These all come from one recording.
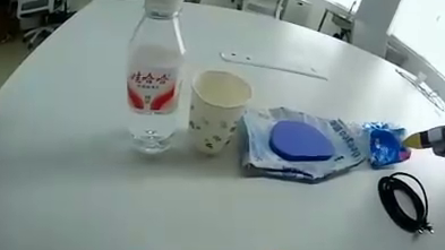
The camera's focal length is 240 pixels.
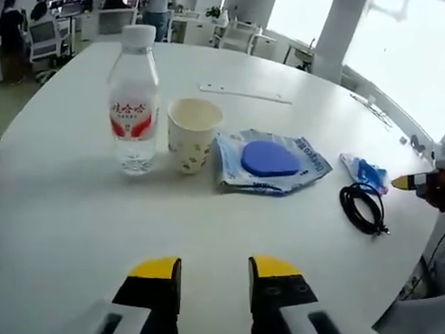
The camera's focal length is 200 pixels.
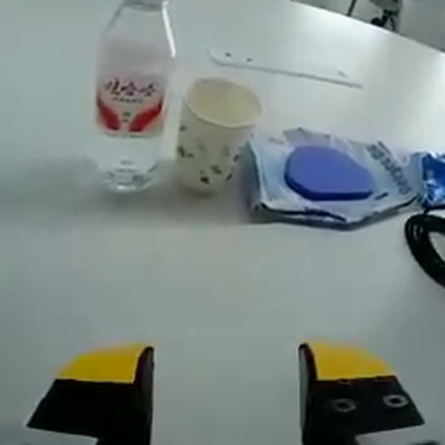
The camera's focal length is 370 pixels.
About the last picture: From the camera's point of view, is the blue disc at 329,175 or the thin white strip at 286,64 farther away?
the thin white strip

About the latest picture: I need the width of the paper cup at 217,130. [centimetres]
approximately 5.2 cm

